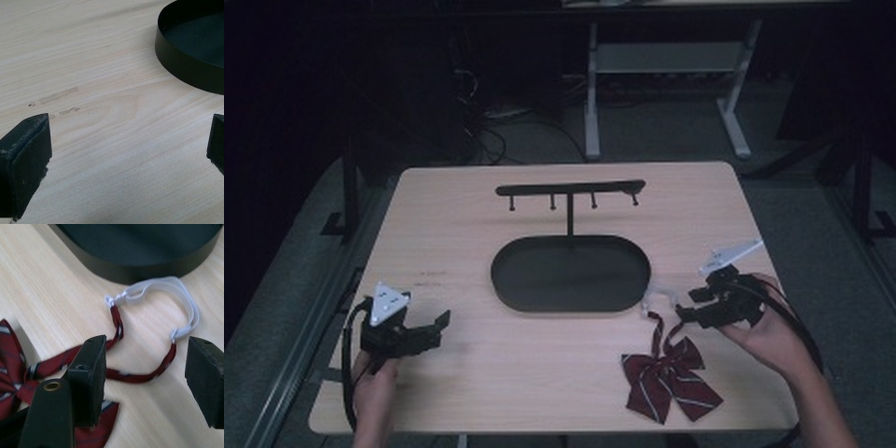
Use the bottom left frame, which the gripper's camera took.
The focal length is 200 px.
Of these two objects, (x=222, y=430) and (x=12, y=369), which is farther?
(x=12, y=369)

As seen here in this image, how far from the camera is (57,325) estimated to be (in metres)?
0.182

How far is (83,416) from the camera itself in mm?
74

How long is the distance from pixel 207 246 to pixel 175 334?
7.6cm

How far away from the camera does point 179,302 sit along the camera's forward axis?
0.565 feet

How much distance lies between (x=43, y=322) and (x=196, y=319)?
0.132 meters

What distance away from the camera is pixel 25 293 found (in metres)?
0.197

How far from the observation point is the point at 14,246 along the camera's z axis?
21.8cm

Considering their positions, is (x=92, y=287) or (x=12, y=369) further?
(x=92, y=287)

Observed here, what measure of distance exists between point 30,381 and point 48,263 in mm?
117

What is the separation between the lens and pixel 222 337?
0.157 m

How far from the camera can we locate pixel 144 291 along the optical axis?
0.173m

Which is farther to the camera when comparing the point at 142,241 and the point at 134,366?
the point at 142,241

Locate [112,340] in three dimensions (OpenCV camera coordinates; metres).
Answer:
(0.001, 0.003, 0.166)

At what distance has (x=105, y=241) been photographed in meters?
0.202

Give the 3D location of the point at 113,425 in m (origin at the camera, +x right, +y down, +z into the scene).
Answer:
(0.001, 0.066, 0.149)

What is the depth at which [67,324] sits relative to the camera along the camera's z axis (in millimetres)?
181

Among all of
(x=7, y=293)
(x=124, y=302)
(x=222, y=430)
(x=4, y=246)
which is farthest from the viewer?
(x=4, y=246)

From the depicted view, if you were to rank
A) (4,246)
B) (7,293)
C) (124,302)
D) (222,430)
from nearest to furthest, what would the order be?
1. (222,430)
2. (124,302)
3. (7,293)
4. (4,246)

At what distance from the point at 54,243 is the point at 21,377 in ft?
0.456

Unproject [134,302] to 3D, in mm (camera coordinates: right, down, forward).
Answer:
(20, -30, 178)

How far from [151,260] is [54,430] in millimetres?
174

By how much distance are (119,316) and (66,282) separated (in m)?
0.064
